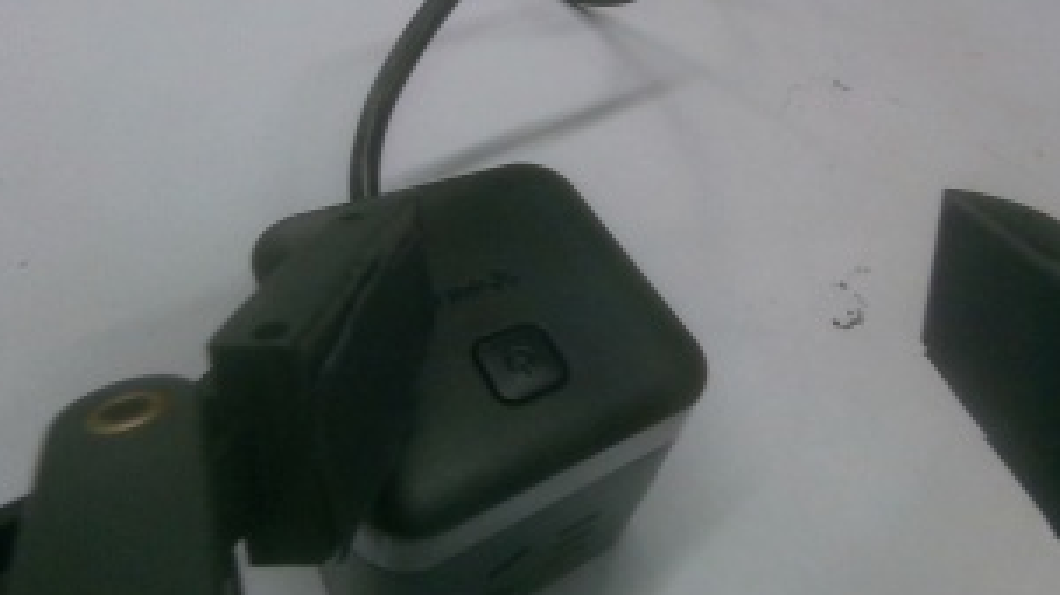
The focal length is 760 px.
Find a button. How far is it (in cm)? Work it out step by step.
Location: (516, 362)
Endpoints: (507, 329), (534, 398)
Size in the image = √((534 - 507)² + (398 - 329)²) = 74 px
True size ≈ 1.2 cm
Depth = focal length × true size / size in the image = 760 × 1.2 / 74 = 12.3 cm
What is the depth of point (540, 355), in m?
0.117
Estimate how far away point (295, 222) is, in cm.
11.2
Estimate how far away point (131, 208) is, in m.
0.191
